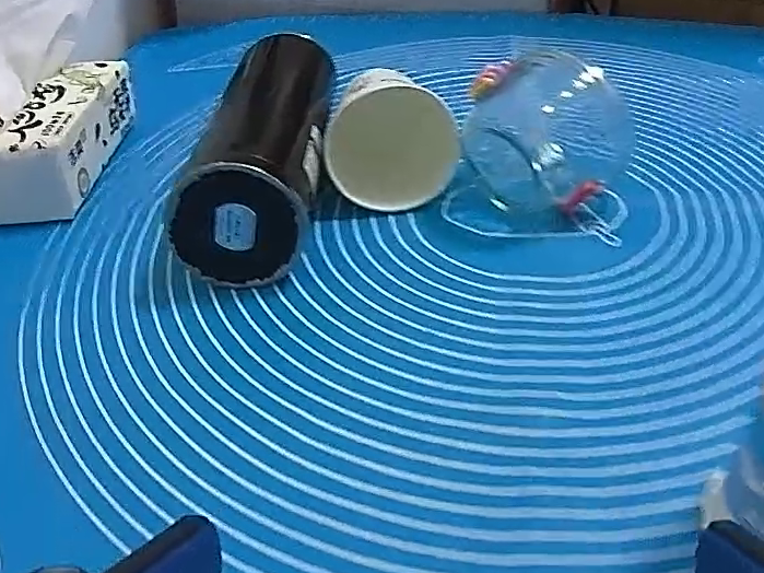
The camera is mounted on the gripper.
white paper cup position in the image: (391,137)
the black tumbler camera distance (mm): 347
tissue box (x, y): (39,140)
